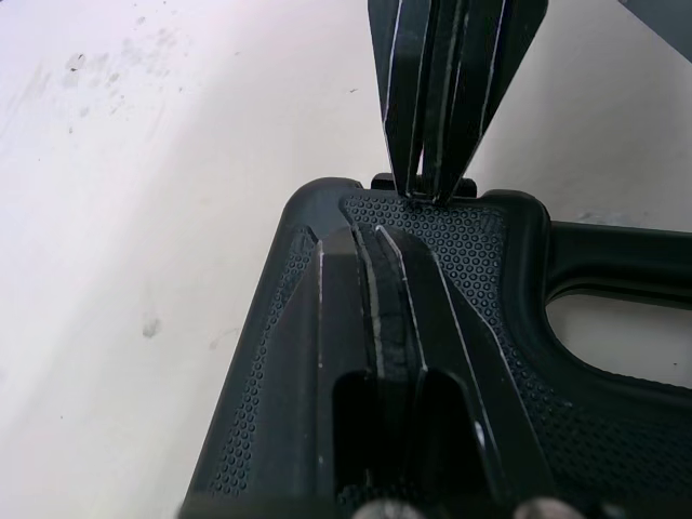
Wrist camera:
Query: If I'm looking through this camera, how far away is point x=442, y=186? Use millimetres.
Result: Maybe 107 millimetres.
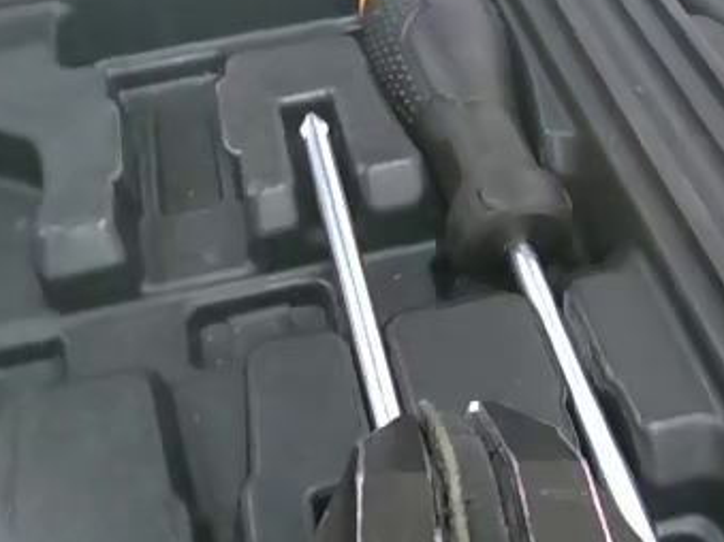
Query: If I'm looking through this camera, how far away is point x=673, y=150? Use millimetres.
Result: Maybe 141 millimetres.
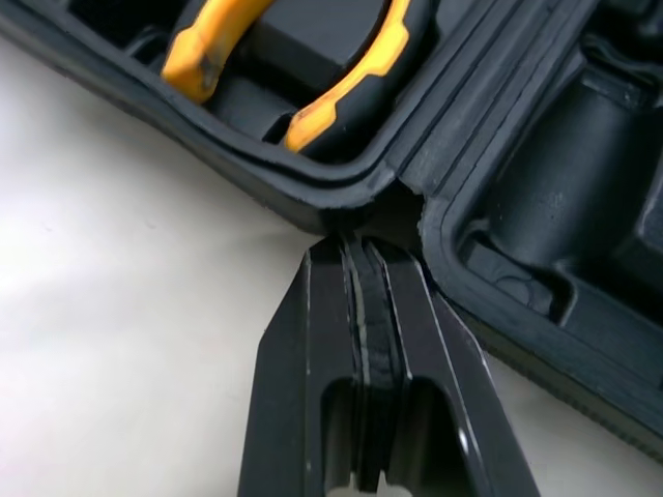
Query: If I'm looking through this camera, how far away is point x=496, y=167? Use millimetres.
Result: Maybe 86 millimetres.
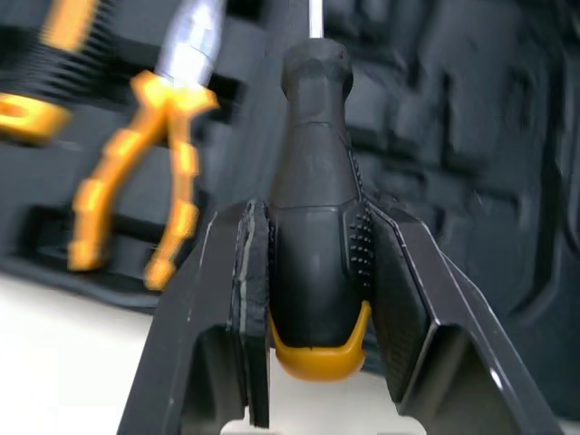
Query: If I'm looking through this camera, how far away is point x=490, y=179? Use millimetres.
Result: Maybe 173 millimetres.
